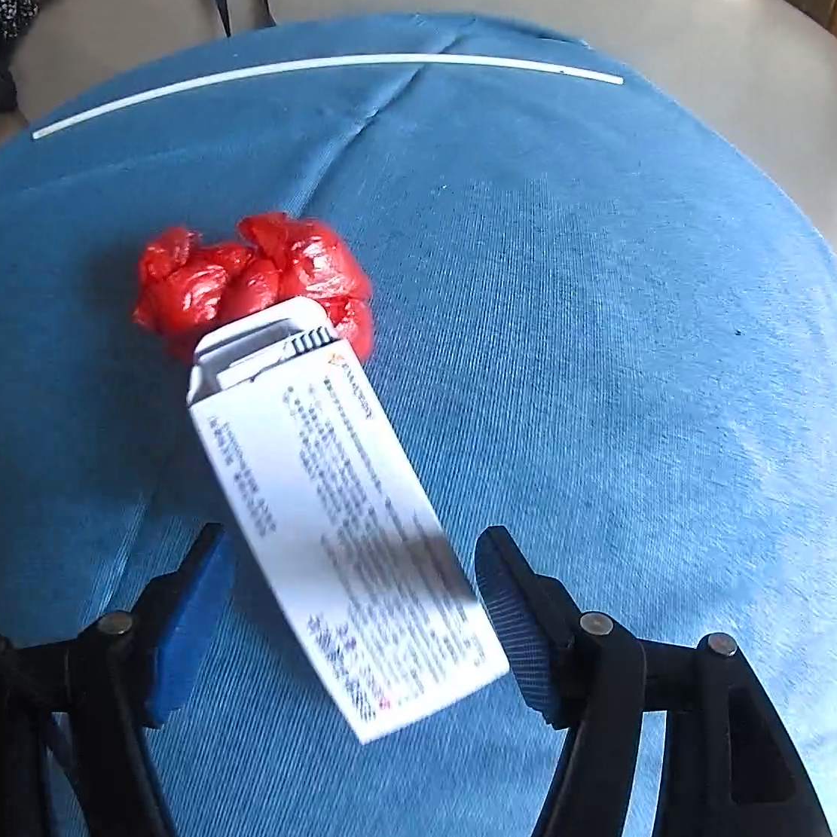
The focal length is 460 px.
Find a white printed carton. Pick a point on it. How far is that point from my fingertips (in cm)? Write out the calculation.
Where the fingertips would meet: pixel (354, 536), depth ~ 12.9 cm
White printed carton: pixel (328, 503), depth ~ 11.1 cm
Forward = object depth - fingertip depth = 11.1 - 12.9 = -1.8 cm
Right of the fingertips ~ -0.7 cm
Down from the fingertips ~ -1.3 cm
Straight-line distance = sqrt(forward**2 + right**2 + down**2) = sqrt((-1.8)**2 + (-0.7)**2 + (-1.3)**2) = 2.3 cm
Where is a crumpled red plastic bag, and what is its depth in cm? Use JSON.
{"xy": [253, 277], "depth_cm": 13.6}
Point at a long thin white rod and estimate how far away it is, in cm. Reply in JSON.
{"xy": [328, 63], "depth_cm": 30.6}
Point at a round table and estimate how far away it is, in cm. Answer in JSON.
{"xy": [645, 330], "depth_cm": 17.0}
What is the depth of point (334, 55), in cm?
31.7
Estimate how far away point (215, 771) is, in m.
0.107
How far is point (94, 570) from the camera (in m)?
0.138
